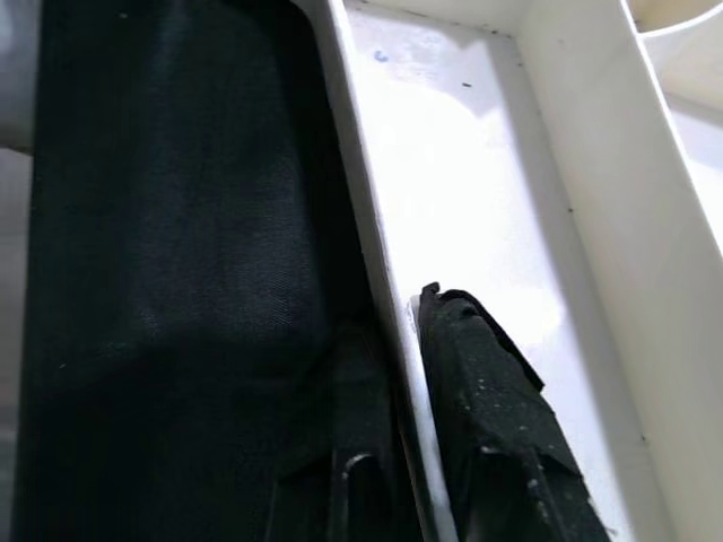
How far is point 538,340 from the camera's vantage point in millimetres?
131

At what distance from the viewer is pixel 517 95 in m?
0.163

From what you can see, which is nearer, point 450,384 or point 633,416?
point 450,384

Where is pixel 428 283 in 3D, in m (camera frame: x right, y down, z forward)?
(0.018, 0.004, 0.119)

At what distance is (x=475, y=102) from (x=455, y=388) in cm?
11.7

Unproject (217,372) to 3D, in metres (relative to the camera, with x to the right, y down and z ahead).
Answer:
(-0.031, 0.023, 0.100)

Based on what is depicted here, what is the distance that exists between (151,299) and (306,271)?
36mm

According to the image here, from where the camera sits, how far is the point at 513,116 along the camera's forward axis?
0.520ft

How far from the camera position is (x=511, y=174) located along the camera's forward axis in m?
0.149

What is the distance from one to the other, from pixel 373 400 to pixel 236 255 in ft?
0.182

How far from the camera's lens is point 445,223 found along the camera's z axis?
0.438 ft

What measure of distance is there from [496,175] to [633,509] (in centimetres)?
10.2

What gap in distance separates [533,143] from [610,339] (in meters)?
0.069

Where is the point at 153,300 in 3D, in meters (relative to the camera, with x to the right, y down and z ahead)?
(-0.048, 0.008, 0.106)

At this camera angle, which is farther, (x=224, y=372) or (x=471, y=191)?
(x=471, y=191)

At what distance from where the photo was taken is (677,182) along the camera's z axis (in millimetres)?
116

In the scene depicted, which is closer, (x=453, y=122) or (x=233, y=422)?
(x=233, y=422)

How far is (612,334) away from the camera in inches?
5.46

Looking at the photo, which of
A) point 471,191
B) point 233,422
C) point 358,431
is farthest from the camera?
point 471,191

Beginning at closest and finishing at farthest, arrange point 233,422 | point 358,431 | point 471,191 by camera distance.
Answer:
point 358,431 → point 233,422 → point 471,191

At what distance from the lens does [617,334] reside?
0.138 metres

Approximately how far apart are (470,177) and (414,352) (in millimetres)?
80

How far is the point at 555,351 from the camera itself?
13.2 centimetres
